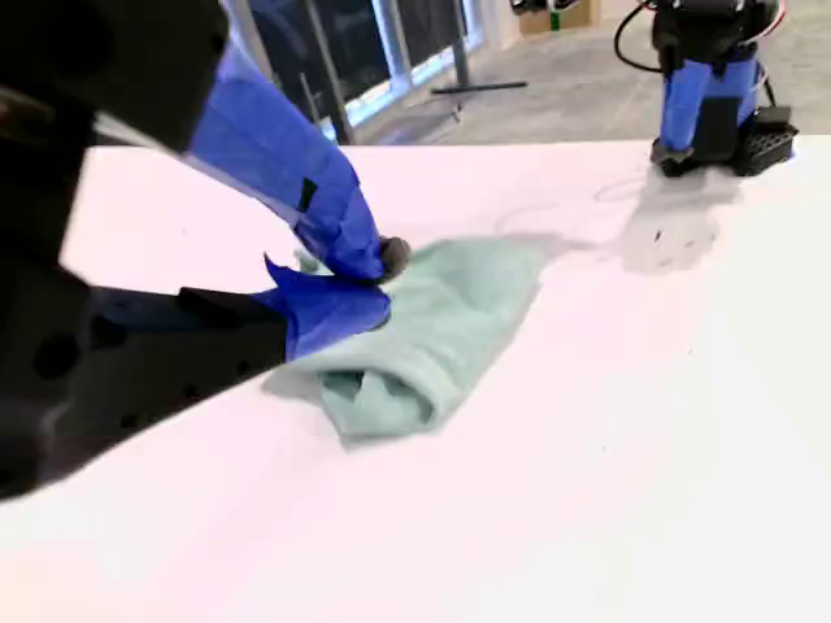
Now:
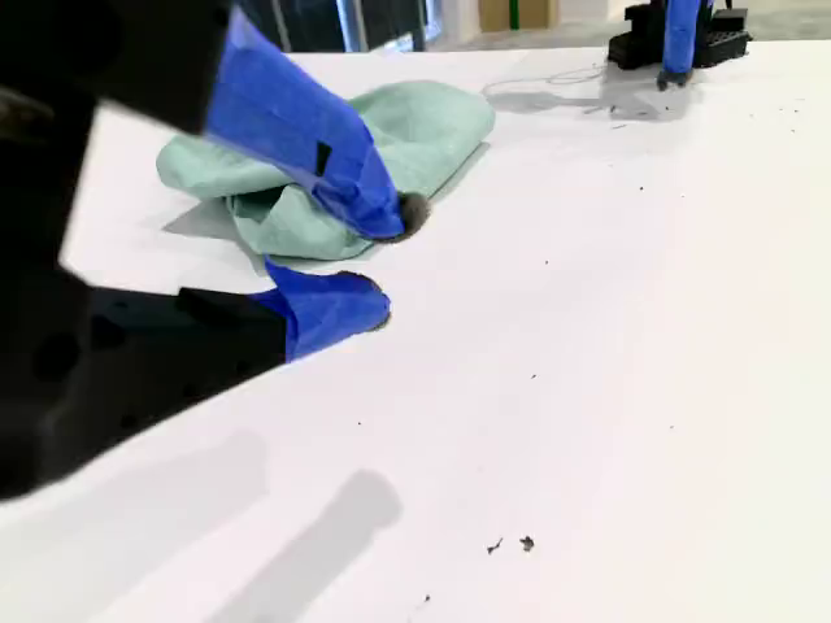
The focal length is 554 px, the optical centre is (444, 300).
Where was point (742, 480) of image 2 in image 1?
out of view
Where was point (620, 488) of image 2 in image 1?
out of view
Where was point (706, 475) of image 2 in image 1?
out of view
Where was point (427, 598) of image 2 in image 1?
out of view
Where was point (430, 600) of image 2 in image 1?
out of view
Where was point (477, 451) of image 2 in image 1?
out of view
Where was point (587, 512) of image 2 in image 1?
out of view
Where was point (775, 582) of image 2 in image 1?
out of view
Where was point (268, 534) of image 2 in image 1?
out of view
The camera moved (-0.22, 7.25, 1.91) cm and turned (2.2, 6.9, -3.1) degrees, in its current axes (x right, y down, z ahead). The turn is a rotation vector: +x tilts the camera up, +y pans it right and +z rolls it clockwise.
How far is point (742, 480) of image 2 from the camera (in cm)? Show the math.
In image 1: out of view, so can't triangulate
Estimated depth ≈ 14.0 cm
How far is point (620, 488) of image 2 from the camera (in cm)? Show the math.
In image 1: out of view, so can't triangulate
Estimated depth ≈ 14.0 cm
